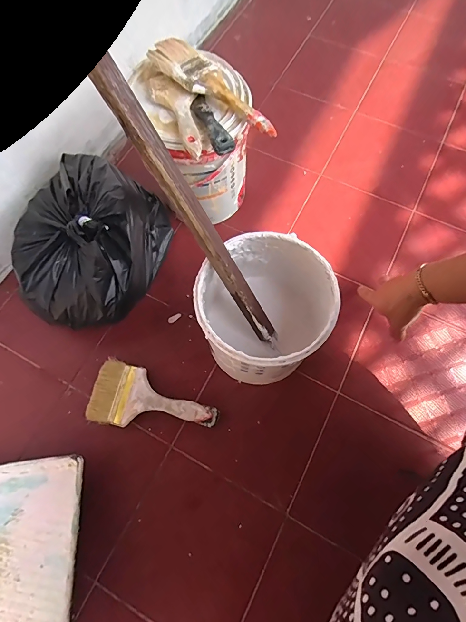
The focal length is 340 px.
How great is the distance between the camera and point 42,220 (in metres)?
0.496

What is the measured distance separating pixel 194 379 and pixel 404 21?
100.1cm

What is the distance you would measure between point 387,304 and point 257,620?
0.461 m

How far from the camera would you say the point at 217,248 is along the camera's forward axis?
41.3 cm

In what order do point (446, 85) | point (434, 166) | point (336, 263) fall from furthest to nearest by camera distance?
1. point (446, 85)
2. point (434, 166)
3. point (336, 263)

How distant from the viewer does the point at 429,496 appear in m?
0.214

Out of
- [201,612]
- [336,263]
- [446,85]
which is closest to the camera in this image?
[201,612]

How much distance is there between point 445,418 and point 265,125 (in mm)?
533

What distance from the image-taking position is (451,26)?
80.4 centimetres

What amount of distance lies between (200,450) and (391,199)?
598mm

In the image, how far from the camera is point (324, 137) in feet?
2.411

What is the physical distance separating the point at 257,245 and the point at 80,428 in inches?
15.73

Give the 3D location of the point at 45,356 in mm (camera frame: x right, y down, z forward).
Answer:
(-328, 79, 588)

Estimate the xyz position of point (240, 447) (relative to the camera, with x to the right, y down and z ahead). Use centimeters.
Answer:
(1.2, 21.5, 52.7)

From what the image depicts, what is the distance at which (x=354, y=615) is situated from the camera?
17.7cm

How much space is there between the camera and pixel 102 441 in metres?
0.527

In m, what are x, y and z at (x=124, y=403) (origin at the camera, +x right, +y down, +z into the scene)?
(-0.173, 0.148, 0.536)

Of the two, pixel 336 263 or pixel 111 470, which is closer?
pixel 111 470

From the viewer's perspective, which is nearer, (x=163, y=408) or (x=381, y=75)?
(x=163, y=408)

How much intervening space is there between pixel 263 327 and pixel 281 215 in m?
0.292

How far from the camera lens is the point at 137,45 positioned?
2.217ft

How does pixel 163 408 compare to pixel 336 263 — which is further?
pixel 336 263

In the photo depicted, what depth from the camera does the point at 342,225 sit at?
0.666m
